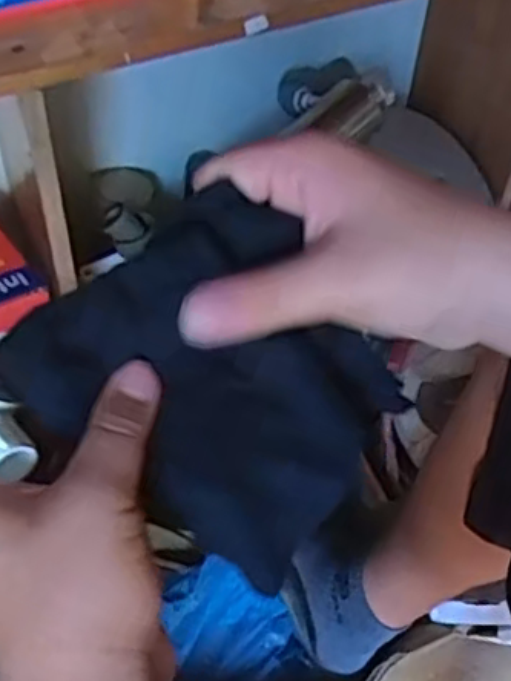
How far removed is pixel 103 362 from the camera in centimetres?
33.0

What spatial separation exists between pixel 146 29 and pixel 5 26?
101 mm

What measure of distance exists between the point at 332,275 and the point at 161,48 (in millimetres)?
390

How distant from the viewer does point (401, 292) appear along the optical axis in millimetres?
333

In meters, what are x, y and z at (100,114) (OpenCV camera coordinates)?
(-0.159, -0.229, 0.927)

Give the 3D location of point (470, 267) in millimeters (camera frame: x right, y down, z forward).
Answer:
(79, -26, 330)

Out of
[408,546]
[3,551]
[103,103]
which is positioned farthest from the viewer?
[103,103]

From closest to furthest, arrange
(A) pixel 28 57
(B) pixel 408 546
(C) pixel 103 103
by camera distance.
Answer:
1. (A) pixel 28 57
2. (B) pixel 408 546
3. (C) pixel 103 103

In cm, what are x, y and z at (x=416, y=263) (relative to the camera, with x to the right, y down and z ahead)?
(5.9, -2.8, 32.9)

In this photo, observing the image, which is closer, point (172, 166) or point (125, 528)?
point (125, 528)

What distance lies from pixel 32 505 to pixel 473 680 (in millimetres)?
859

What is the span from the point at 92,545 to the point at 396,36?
78.5 cm

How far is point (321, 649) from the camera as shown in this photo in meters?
0.872

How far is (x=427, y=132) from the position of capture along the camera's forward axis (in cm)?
94.8

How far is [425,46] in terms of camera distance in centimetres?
90.0

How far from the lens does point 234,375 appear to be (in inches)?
13.28

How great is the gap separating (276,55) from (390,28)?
0.394 feet

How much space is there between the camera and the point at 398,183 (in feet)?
1.106

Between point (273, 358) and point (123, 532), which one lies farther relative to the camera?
point (273, 358)

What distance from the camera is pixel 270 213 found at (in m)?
0.349

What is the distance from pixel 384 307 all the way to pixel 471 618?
662 mm

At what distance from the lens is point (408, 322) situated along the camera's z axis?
0.339 metres

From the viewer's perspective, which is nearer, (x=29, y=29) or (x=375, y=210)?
(x=375, y=210)
